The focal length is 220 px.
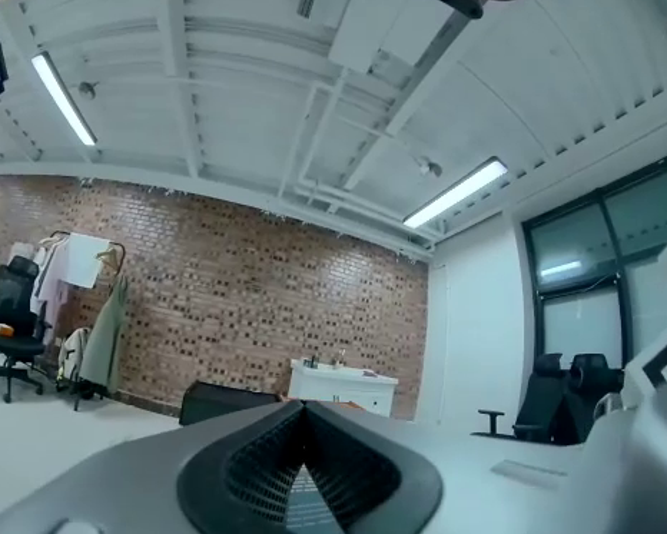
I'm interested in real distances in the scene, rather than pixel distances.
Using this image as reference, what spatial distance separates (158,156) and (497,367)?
4.556 metres

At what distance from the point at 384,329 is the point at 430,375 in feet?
2.937

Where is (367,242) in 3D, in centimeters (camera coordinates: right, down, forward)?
(45.2, -33.0, 294.0)

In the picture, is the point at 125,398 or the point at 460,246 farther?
the point at 460,246

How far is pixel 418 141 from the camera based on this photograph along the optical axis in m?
1.907

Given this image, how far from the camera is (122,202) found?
6.054 ft

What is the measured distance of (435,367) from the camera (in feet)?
8.214

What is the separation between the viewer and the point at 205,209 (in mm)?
2224

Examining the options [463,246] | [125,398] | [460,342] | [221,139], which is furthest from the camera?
[463,246]

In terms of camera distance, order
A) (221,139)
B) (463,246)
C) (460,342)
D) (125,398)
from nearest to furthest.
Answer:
(125,398) < (221,139) < (460,342) < (463,246)

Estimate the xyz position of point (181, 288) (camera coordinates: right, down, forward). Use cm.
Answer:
(-155.3, 18.1, 187.2)

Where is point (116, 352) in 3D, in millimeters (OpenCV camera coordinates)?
(-1854, 683, 1202)

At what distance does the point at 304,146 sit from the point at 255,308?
1.751 m

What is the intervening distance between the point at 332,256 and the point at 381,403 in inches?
67.70

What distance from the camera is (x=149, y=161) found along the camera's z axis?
6.907 ft

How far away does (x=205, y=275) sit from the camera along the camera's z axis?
2.010 metres

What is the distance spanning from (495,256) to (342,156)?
2005 mm

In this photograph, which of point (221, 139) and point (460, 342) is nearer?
point (221, 139)

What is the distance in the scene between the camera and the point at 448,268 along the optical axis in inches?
112.98

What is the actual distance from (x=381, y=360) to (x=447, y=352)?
33.11 inches

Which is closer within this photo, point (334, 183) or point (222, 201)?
point (222, 201)

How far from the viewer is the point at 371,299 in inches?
105.77

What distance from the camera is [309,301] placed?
2.366 m
